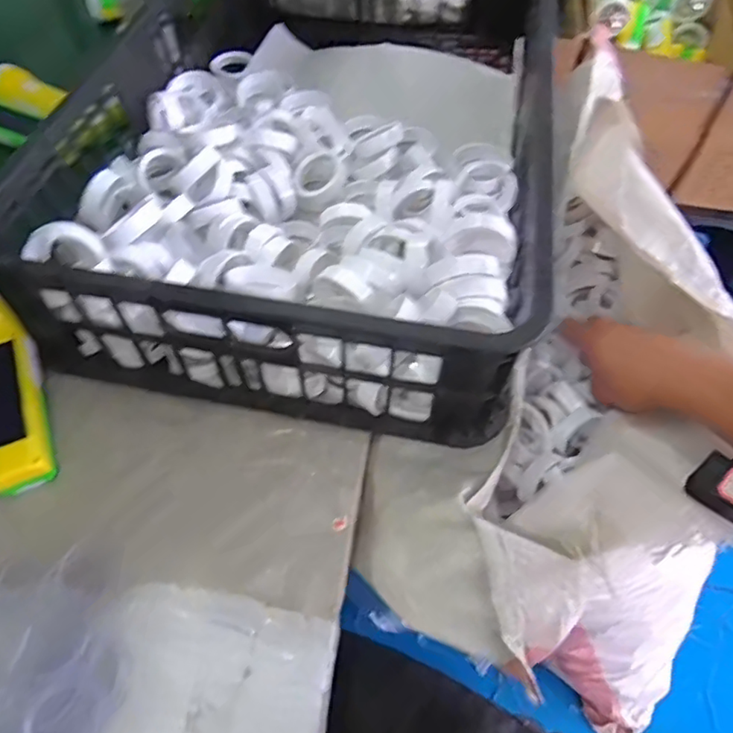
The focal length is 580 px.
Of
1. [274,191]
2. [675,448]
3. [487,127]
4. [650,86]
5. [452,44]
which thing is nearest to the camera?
[675,448]

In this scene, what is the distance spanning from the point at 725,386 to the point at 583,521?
0.141 m

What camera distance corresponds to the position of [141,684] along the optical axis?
340mm

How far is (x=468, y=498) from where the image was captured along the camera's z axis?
1.326ft

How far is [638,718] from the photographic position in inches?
37.71

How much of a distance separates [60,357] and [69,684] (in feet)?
0.791

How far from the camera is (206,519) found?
408 mm

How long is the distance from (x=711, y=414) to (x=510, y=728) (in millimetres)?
279

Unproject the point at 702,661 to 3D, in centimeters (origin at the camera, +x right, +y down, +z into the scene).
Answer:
(55.3, 49.1, 101.8)

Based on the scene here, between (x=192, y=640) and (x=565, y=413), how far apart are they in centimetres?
34.3

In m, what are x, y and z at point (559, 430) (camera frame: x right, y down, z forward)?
(0.160, 0.054, 0.498)

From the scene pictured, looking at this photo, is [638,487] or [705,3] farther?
[705,3]

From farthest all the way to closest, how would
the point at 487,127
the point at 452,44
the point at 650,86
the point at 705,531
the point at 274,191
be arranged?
the point at 650,86, the point at 452,44, the point at 487,127, the point at 274,191, the point at 705,531

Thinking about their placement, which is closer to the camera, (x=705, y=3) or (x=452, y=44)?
(x=452, y=44)

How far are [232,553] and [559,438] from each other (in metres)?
0.281

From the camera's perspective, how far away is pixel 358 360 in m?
0.389

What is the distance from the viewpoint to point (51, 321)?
410 mm

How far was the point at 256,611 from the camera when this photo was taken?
366 mm

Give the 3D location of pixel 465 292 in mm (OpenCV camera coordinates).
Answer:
(68, -52, 407)

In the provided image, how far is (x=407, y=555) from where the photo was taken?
40.7 cm

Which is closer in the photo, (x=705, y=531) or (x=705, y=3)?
(x=705, y=531)

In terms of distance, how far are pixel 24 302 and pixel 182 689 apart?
282 millimetres

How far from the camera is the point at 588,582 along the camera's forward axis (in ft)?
1.350
